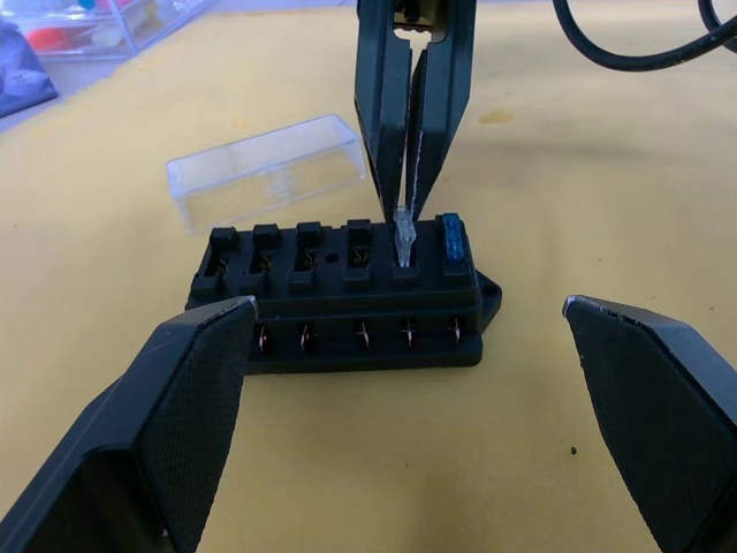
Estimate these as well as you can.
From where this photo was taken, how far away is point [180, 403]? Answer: Approximately 2.6 in.
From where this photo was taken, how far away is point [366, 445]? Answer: Approximately 5.0 in.
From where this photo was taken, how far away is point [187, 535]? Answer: Approximately 2.7 in.
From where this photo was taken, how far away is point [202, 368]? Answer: Approximately 2.9 in.
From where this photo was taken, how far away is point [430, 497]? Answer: Approximately 4.5 in.
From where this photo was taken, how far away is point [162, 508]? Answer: Approximately 2.4 in.
